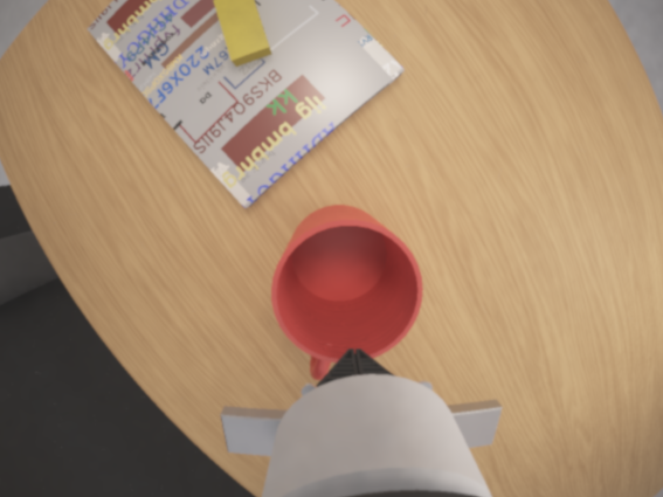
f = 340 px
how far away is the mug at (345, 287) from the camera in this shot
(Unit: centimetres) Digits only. 29.2
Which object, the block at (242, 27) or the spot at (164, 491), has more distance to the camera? spot at (164, 491)
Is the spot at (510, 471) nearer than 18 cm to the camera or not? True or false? false
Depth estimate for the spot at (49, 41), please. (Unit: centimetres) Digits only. 23.4
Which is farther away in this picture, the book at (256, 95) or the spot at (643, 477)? spot at (643, 477)
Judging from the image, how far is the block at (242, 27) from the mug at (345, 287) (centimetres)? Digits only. 22.8
